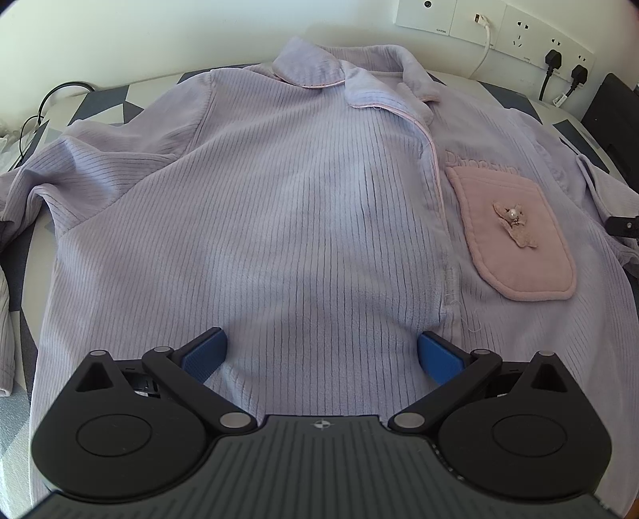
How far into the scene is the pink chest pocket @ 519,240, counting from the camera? ~179mm.
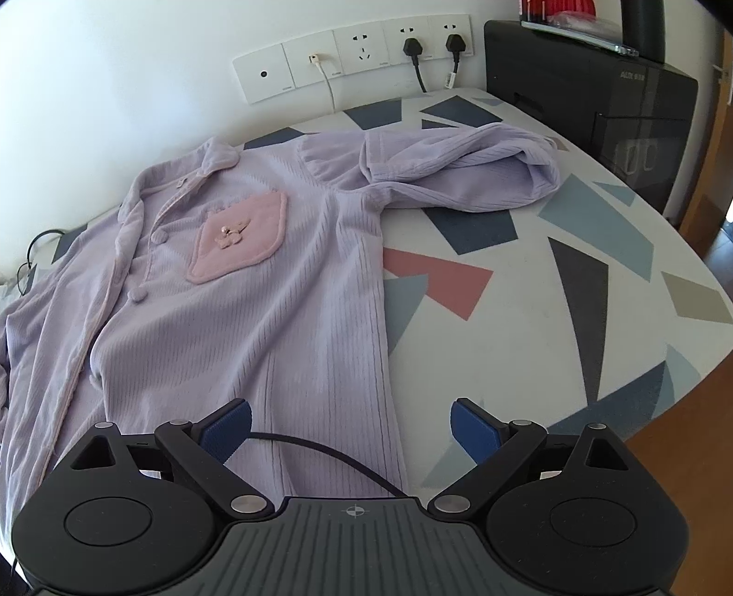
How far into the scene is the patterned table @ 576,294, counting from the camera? ~238mm.
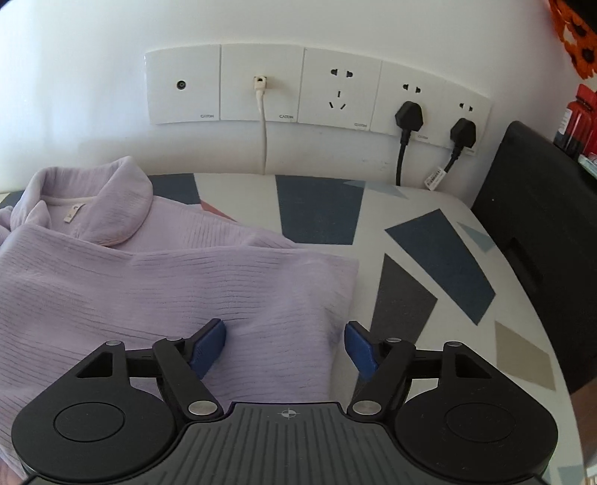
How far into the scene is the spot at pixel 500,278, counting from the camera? ~232mm.
